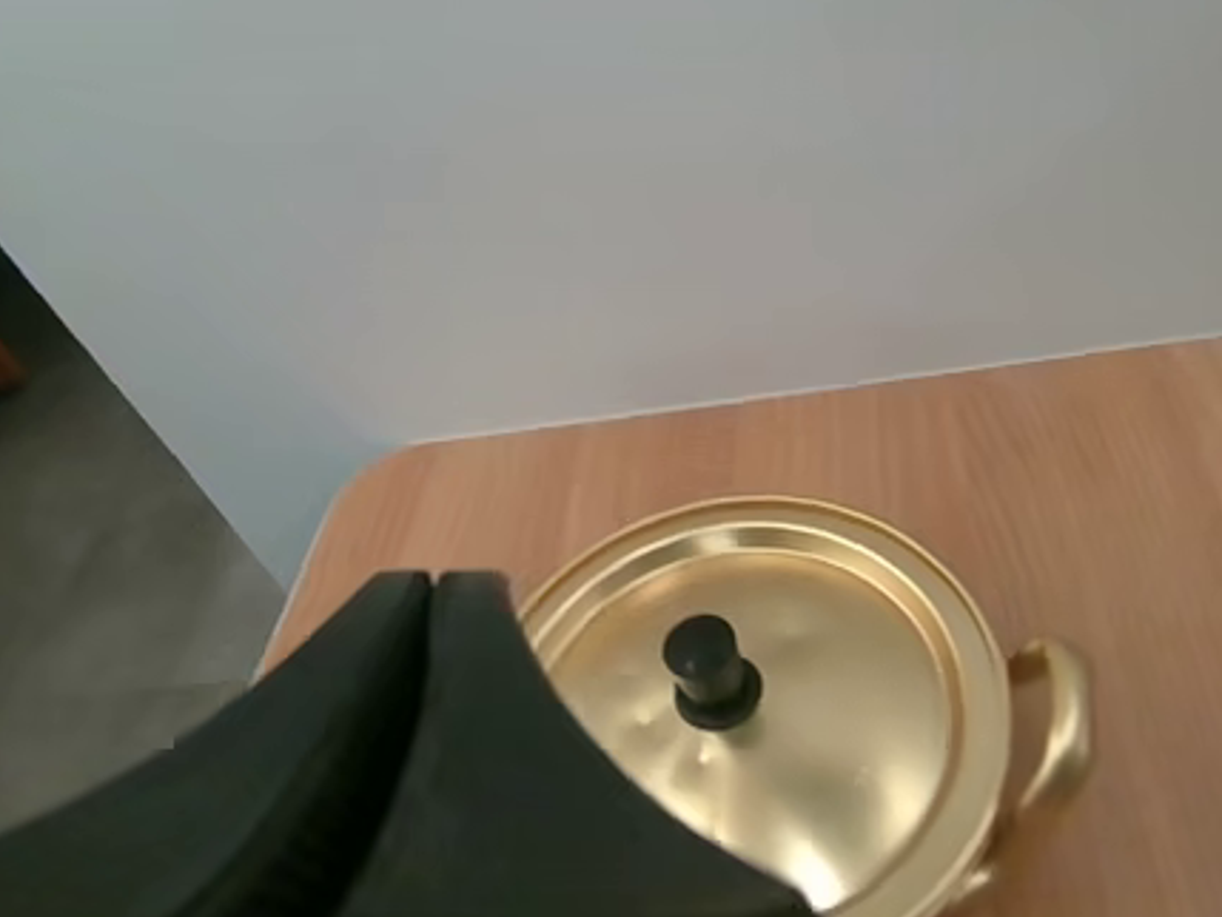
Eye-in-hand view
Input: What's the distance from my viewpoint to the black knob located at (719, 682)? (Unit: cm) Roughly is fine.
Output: Approximately 32 centimeters.
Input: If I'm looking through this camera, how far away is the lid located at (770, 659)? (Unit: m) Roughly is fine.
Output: Approximately 0.35 meters.
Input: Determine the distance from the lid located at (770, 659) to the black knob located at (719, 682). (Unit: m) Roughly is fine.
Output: Approximately 0.03 meters.
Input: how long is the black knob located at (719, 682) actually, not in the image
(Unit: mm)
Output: Approximately 34 millimeters.
